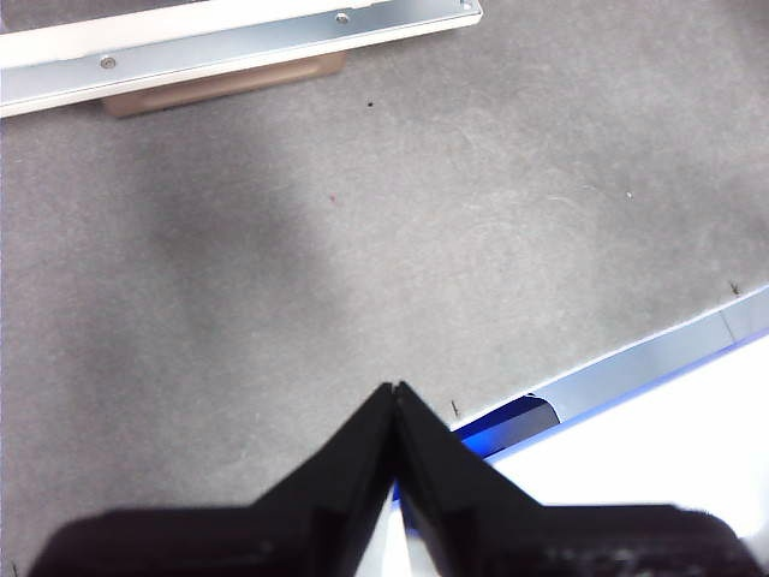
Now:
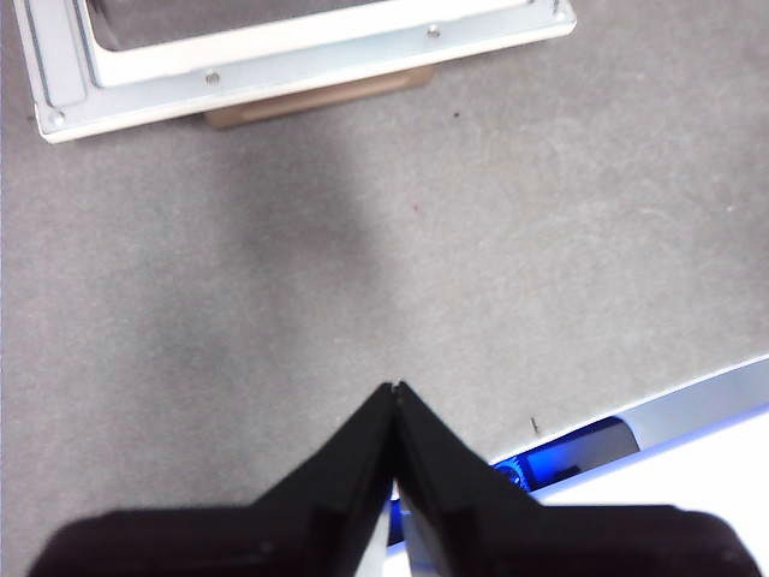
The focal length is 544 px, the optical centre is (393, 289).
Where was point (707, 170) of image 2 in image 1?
[608, 158]
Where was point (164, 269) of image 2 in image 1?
[62, 268]
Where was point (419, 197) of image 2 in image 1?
[336, 187]
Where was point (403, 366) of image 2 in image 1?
[324, 357]
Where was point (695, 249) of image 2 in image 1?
[598, 233]
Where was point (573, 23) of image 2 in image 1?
[480, 14]
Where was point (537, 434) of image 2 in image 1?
[457, 416]
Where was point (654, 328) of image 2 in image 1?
[563, 309]
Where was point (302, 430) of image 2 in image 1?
[220, 429]
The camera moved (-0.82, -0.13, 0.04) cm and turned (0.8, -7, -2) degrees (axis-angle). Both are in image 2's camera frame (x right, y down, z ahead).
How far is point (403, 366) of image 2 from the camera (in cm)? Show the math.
In image 1: (324, 357)
Lens distortion: small
Corrected for the turn = (324, 357) rotated by (-0.8, 7, 2) degrees = (388, 363)
Parallax in x = 388 - 403 = -15 px
Pixels from centre = 388 - 393 = -5 px
Depth = (focal length * move right - pixels from centre * move ahead) / parallax = (544 * (-0.82) - (-5) * 0.04) / (-15) = (-446.08 - (-0.2)) / (-15) = -445.88 / (-15) = 29.7 cm
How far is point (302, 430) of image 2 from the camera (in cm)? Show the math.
In image 1: (220, 429)
Lens distortion: small
Corrected for the turn = (220, 429) rotated by (-0.8, 7, 2) degrees = (286, 428)
Parallax in x = 286 - 302 = -16 px
Pixels from centre = 286 - 393 = -107 px
Depth = (focal length * move right - pixels from centre * move ahead) / parallax = (544 * (-0.82) - (-107) * 0.04) / (-16) = (-446.08 - (-4.28)) / (-16) = -441.8 / (-16) = 27.6 cm
